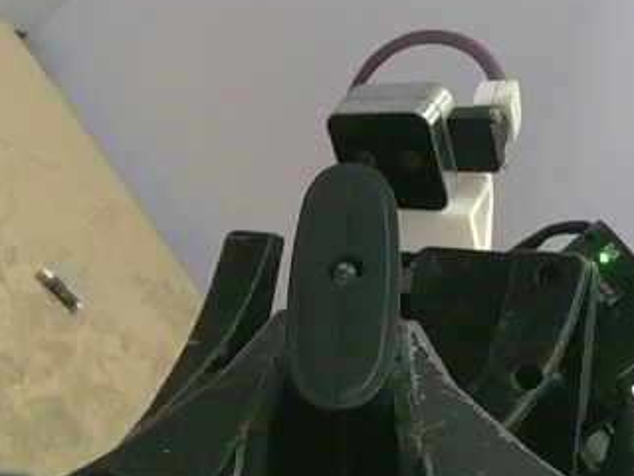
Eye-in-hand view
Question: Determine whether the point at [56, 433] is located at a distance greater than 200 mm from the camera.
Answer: Yes

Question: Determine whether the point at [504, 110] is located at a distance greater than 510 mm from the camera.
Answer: No

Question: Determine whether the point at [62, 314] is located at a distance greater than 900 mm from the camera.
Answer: No

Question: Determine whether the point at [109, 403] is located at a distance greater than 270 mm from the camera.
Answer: Yes

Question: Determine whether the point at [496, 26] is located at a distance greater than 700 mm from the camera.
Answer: Yes

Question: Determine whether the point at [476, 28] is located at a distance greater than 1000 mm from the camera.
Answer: No

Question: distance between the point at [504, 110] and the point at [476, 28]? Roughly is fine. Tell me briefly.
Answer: Somewhere around 608 mm.

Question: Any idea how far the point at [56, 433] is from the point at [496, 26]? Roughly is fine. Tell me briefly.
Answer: Straight line: 598 mm.

